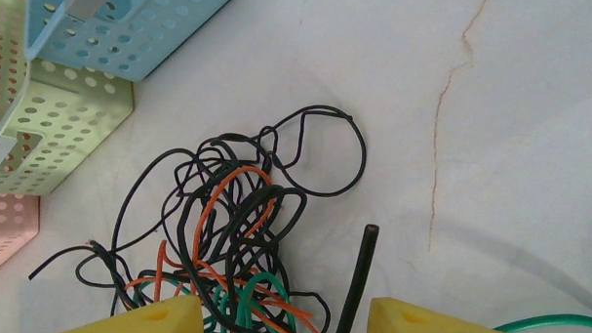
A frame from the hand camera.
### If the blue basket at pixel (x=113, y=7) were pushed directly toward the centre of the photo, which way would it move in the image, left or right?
Right

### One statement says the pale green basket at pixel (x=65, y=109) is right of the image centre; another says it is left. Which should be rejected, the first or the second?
The first

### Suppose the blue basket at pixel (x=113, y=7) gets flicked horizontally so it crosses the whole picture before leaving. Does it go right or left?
Right

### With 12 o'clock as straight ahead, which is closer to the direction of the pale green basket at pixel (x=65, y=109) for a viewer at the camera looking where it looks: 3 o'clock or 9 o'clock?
9 o'clock

